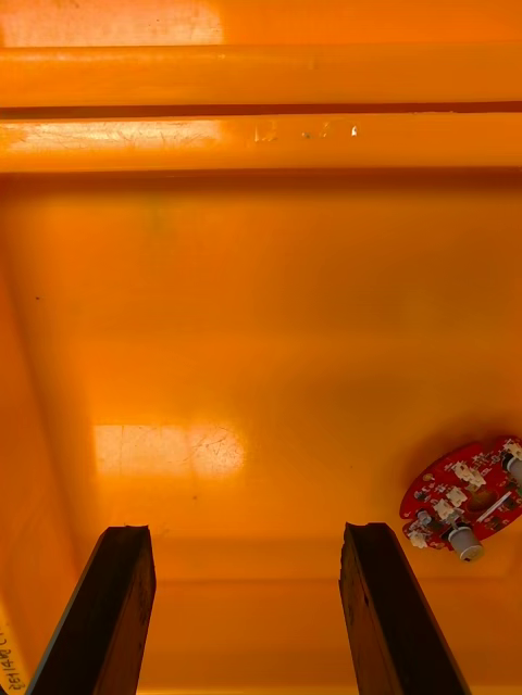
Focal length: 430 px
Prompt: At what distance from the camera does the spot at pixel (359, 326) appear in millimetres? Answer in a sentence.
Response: That's 218 mm.

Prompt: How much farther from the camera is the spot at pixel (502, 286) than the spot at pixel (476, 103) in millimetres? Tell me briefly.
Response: About 83 mm.

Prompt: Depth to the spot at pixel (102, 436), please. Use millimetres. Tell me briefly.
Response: Looks like 246 mm.

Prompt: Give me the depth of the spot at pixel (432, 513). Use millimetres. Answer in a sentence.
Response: I'd say 254 mm.

